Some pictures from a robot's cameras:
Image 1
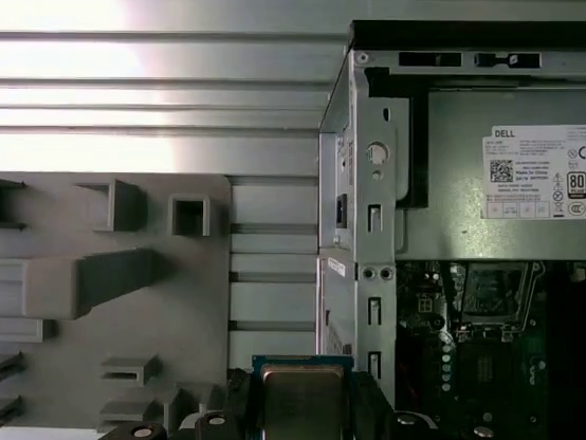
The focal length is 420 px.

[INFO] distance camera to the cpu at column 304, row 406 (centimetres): 14.6
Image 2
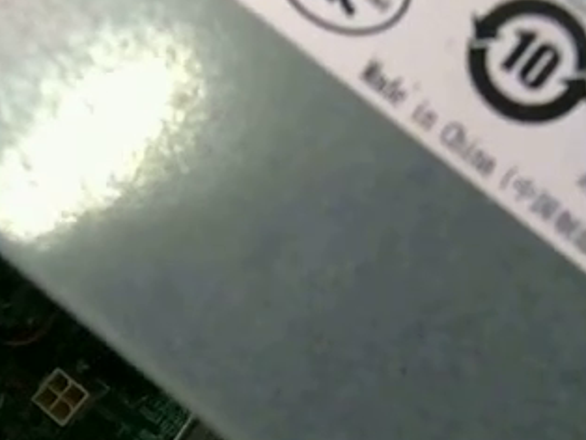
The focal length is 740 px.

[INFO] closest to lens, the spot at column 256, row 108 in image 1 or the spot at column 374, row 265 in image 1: spot at column 374, row 265 in image 1
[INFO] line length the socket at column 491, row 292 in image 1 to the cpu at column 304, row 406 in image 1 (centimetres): 24.0
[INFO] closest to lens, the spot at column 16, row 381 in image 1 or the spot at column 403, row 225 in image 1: spot at column 403, row 225 in image 1
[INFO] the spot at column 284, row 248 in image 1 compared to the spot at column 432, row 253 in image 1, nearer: spot at column 432, row 253 in image 1
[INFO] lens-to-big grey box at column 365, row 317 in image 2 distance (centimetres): 3.9
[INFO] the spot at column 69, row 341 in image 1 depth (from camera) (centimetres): 33.1
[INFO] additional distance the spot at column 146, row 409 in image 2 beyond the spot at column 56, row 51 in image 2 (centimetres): 13.8
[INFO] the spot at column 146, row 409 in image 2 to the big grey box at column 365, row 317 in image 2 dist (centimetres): 15.2
